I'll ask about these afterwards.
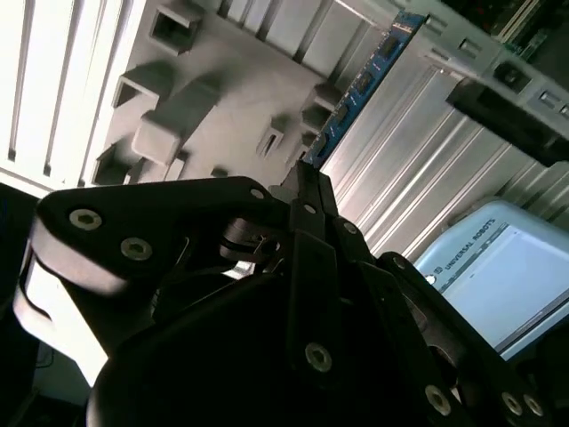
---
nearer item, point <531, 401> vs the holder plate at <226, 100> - Point <531, 401>
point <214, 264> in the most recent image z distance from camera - 10.9 centimetres
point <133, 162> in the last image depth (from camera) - 39.4 centimetres
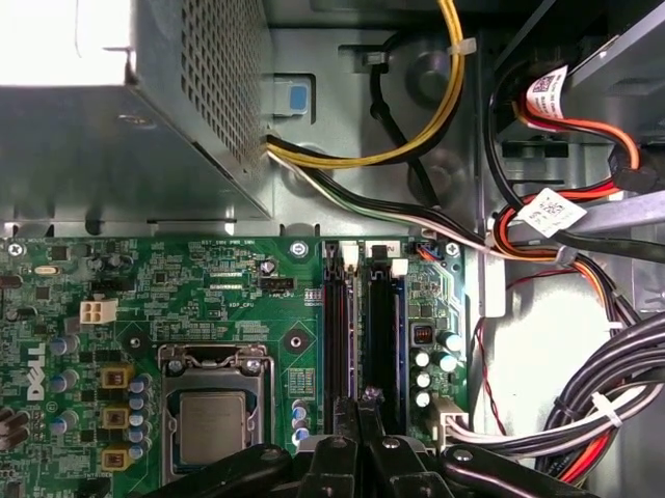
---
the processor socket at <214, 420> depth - 18.6 centimetres
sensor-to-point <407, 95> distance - 21.0 centimetres
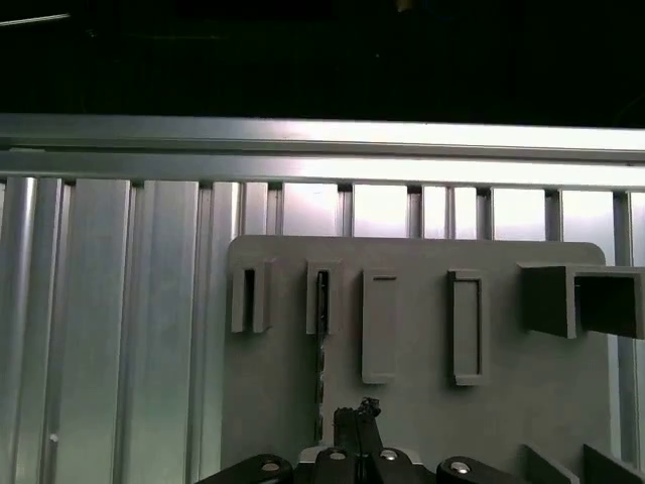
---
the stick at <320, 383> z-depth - 21.1 centimetres
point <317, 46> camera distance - 97.5 centimetres
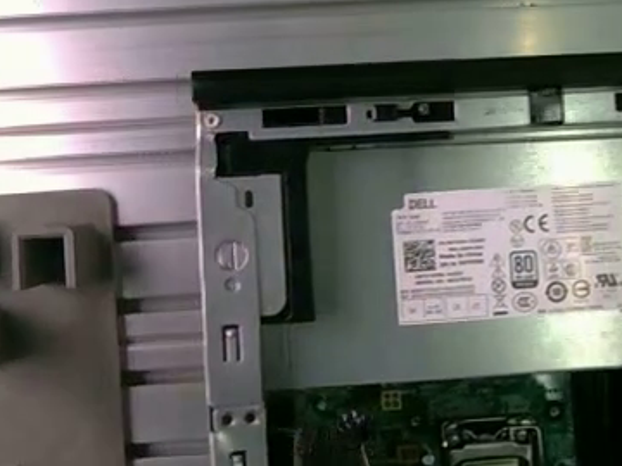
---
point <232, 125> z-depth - 21.0 centimetres
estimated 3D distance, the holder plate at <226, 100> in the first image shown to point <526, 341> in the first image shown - 54.7 centimetres
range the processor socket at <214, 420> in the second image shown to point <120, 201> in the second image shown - 10.4 centimetres
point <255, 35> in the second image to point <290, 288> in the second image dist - 10.7 centimetres
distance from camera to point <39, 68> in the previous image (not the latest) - 95.1 centimetres
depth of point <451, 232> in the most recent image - 22.5 centimetres
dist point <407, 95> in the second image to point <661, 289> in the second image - 13.9 centimetres
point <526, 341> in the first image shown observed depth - 52.1 centimetres
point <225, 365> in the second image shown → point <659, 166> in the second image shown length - 18.0 centimetres
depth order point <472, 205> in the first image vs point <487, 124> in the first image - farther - Point <472, 205> in the first image
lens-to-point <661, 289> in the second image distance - 15.1 centimetres
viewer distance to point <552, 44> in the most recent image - 38.5 centimetres
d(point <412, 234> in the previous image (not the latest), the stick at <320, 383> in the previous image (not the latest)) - 9.6 centimetres
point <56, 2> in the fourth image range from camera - 36.7 centimetres
